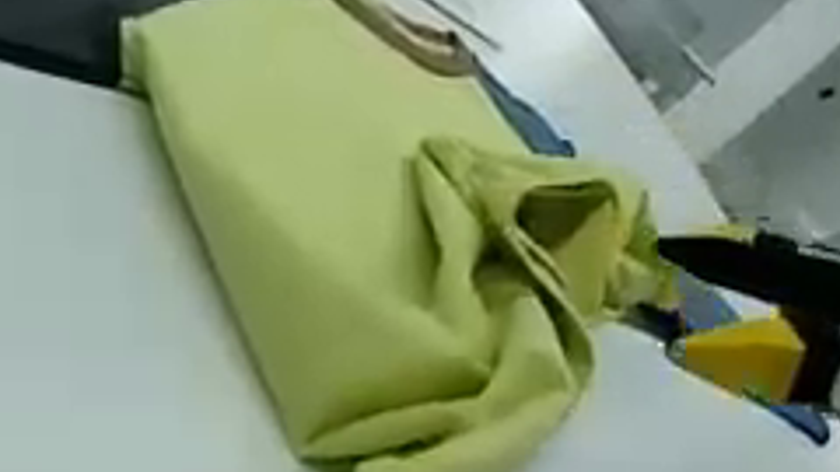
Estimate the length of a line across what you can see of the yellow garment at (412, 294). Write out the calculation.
Real span ≈ 13.7 cm
Edges: (158, 125), (571, 400)
Apparent span = √((571 - 158)² + (400 - 125)²) = 496 px
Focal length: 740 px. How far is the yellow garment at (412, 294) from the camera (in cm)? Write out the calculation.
Depth = focal length · real span / apparent span = 740 · 13.7 / 496 = 20.4 cm
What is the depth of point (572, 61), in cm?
72.3
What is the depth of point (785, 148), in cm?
468.6
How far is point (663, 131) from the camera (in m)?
0.87
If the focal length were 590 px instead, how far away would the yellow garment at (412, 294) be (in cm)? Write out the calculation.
Depth = focal length · real span / apparent span = 590 · 13.7 / 496 = 16.3 cm
